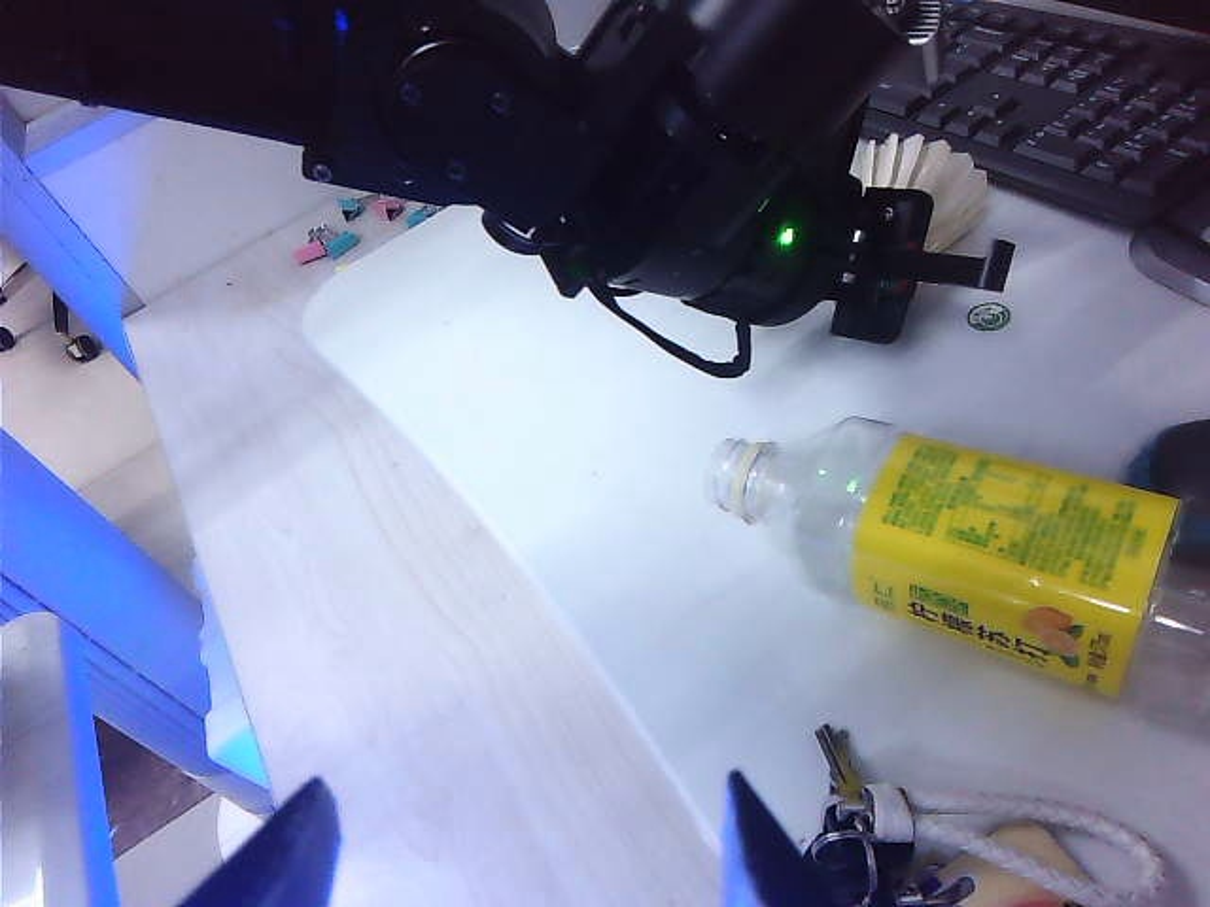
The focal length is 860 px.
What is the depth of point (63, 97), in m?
0.230
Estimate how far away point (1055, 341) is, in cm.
38.2
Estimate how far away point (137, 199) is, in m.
0.692
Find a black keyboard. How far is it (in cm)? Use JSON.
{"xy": [1082, 114], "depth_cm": 43.5}
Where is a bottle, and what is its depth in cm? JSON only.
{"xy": [1031, 562], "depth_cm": 25.5}
